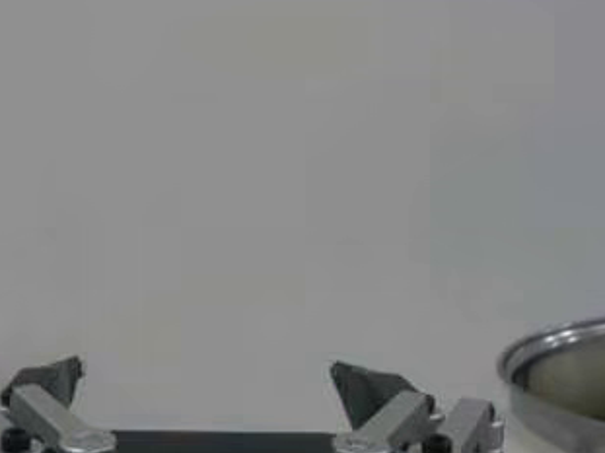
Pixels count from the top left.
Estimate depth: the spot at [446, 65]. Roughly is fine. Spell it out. Sixty-eight centimetres.
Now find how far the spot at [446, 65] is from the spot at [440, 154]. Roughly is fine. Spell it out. Nine centimetres.
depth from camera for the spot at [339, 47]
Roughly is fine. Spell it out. Sixty-eight centimetres.
